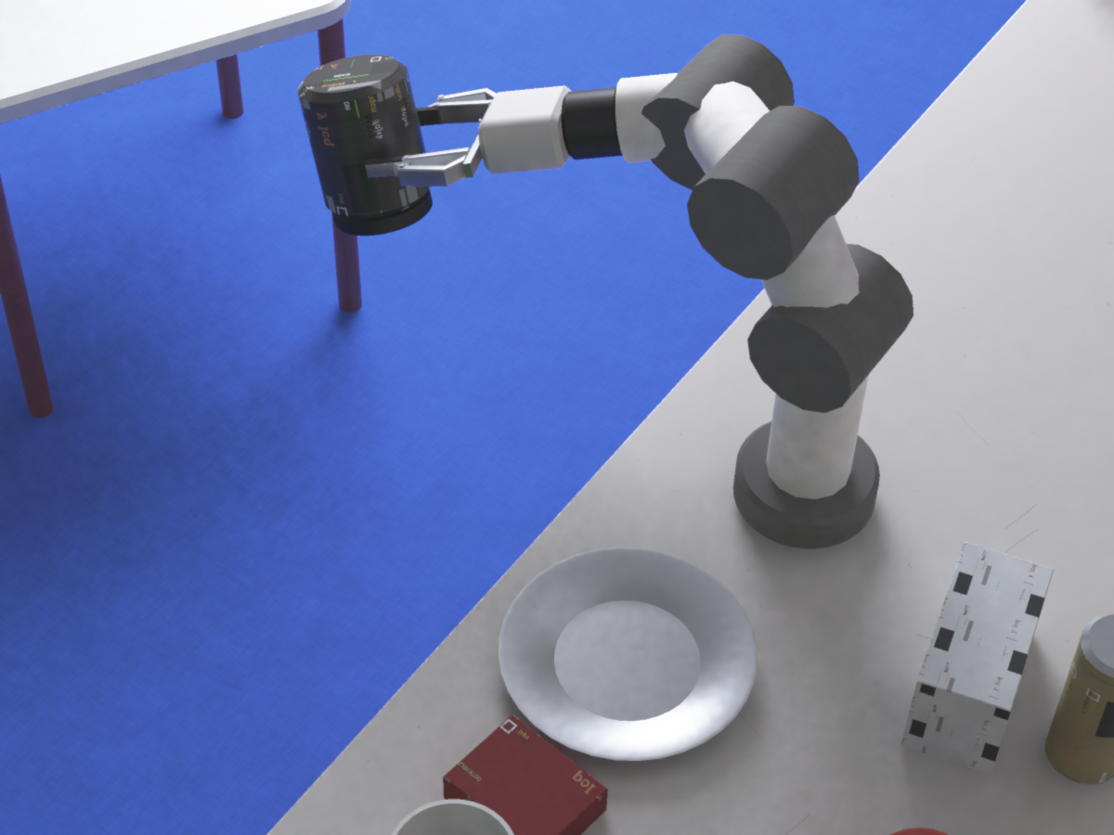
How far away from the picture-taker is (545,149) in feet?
5.458

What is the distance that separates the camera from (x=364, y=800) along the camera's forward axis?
1.516m

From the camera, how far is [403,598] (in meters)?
2.372

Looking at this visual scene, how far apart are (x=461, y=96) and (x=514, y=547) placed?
2.500ft

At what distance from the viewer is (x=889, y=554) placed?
166.2cm

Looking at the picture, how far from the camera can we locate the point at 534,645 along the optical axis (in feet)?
5.216

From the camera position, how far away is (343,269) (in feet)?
8.498

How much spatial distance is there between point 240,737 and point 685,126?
92.1 cm

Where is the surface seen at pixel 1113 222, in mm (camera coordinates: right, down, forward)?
(472, -166, 1901)

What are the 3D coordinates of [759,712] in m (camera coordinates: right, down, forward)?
(0.142, 0.207, 1.568)

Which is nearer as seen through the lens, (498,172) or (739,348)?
(498,172)

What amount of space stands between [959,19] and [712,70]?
1.483 m

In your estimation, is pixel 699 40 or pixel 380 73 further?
pixel 699 40

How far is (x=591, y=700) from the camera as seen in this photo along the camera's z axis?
1.567 meters

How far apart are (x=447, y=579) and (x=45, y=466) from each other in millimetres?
475

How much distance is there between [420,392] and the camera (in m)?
2.563

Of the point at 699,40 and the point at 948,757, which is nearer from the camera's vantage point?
the point at 948,757

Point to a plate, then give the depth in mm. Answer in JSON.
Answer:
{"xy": [628, 653], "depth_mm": 1594}
